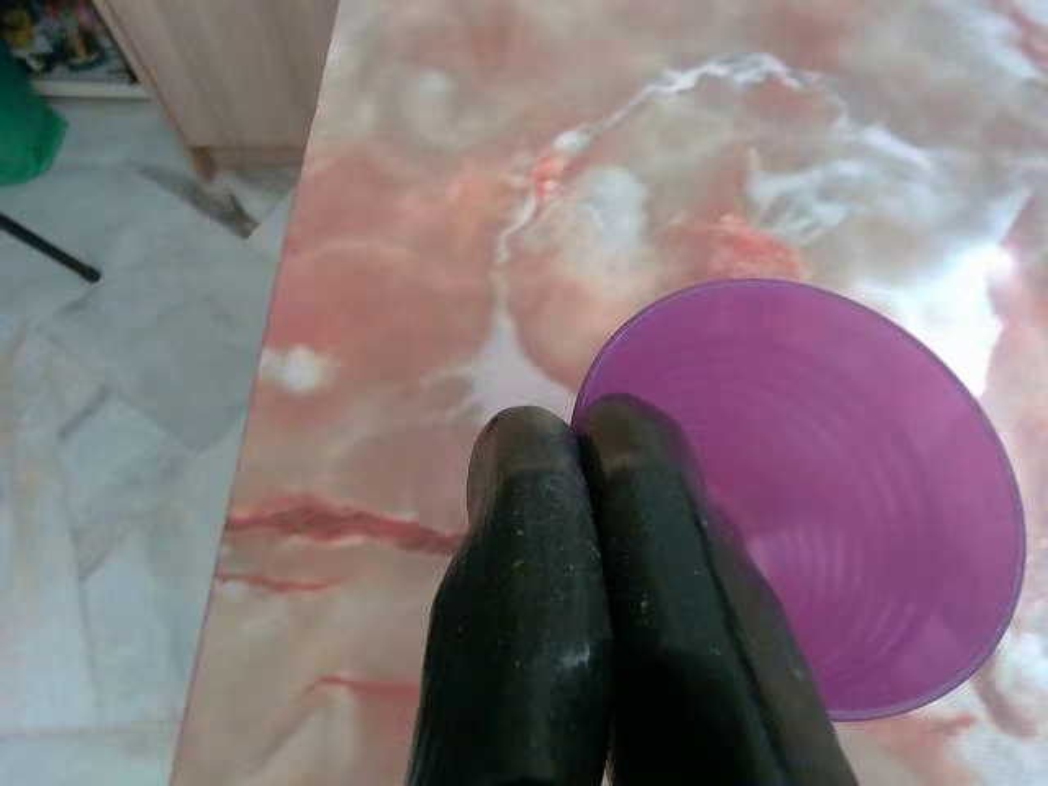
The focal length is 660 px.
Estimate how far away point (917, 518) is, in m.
0.125
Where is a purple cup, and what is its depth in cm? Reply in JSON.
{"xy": [853, 465], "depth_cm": 13.5}
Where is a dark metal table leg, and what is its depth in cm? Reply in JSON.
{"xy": [85, 269], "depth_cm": 106.0}
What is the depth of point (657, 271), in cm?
23.0
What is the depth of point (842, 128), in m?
0.266
